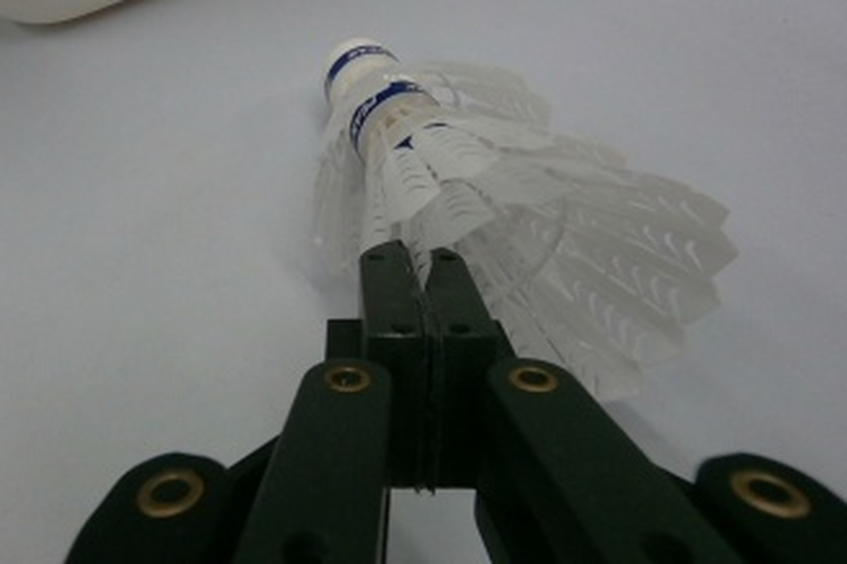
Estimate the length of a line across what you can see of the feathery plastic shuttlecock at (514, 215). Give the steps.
Real span ≈ 10.1 cm
Edges: (329, 124), (708, 310)
Span in the image = √((708 - 329)² + (310 - 124)²) = 422 px
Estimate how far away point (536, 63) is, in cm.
20.3
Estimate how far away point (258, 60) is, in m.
0.207
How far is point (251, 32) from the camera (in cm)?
21.8
